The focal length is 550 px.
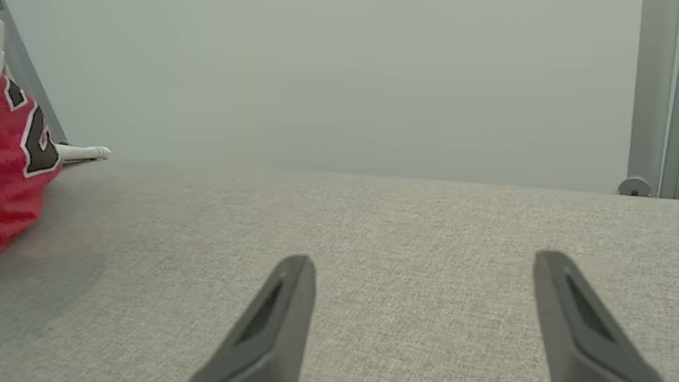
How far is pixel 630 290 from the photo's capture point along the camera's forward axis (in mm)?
243

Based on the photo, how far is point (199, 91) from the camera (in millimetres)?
863

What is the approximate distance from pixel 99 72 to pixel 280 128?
344 mm

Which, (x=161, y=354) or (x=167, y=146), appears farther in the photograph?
(x=167, y=146)

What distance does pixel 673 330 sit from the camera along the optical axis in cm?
21.5

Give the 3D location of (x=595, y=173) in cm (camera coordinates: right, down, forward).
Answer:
(29.7, -2.1, 61.6)

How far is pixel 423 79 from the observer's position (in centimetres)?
67.2

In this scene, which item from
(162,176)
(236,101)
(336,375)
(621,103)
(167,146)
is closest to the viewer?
(336,375)

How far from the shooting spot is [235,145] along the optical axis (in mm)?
879

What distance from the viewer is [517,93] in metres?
0.62

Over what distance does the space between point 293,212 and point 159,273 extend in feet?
0.30

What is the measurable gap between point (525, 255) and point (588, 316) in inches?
8.07

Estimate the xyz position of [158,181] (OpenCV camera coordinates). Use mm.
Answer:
(-148, -7, 478)

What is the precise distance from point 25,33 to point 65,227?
71.6 centimetres

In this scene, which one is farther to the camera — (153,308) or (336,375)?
(153,308)

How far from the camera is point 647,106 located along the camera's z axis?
1.843 ft

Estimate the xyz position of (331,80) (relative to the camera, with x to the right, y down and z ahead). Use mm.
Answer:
(-8, -143, 739)

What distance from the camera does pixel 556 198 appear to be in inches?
13.83

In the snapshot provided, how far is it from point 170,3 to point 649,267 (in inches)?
29.06

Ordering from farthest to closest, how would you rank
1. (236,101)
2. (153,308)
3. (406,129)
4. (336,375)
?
(236,101) → (406,129) → (153,308) → (336,375)

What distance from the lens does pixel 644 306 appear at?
0.757 ft

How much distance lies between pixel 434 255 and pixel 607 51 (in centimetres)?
38.5

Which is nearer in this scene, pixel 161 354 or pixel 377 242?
pixel 161 354
